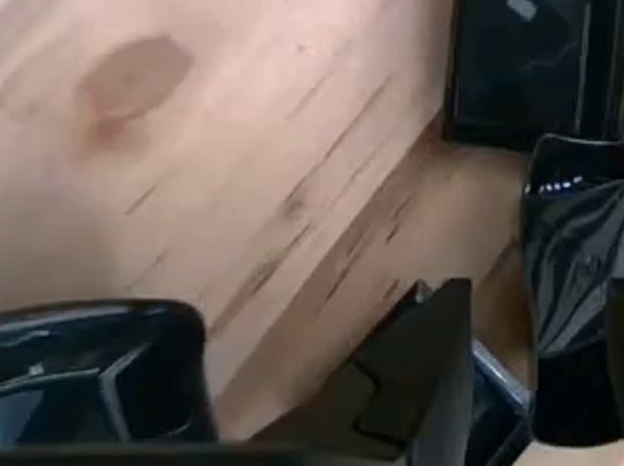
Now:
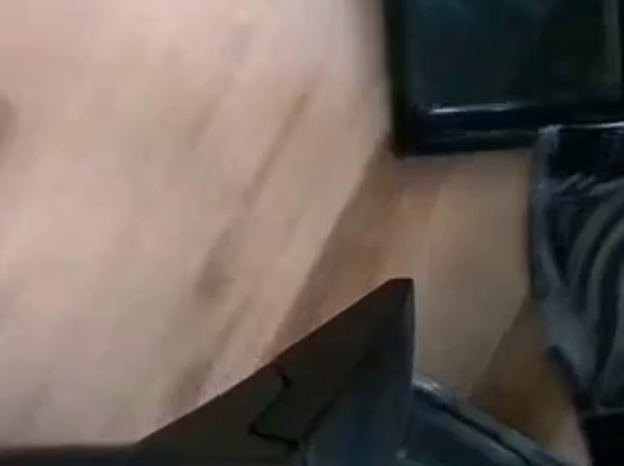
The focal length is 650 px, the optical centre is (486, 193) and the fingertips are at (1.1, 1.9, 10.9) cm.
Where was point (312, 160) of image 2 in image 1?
[377, 133]
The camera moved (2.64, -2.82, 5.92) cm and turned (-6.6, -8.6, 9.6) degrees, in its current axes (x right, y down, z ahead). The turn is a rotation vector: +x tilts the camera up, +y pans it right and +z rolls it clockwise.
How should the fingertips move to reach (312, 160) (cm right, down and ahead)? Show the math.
Same point in image 1: (377, 133)
Lens distortion: small
With the camera's turn undone = (377, 133) rotated by (6.6, 8.6, -9.6) degrees = (460, 69)
Parallax in x = 460 − 312 = 148 px
Pixels from centre = 460 − 486 = -26 px
Depth = (focal length × move right − pixels from centre × move ahead) ÷ parallax = (650 × 2.64 − (-26) × 5.92) ÷ 148 = (1716 − (-153.92)) ÷ 148 = 1869.92 ÷ 148 = 12.6 cm
Right of the camera = (x − centre x) × depth ÷ focal length = (312 − 486) × 12.6 ÷ 650 = -3.4 cm
Down from the camera = (y − centre y) × depth ÷ focal length = (160 − 193) × 12.6 ÷ 650 = -0.6 cm
From the fingertips = (right, down, depth) − fingertips = (-3.4, -0.6, 12.6) − (1.1, 1.9, 10.9) = (-4.5, -2.5, 1.7) cm
Between the fingers? no
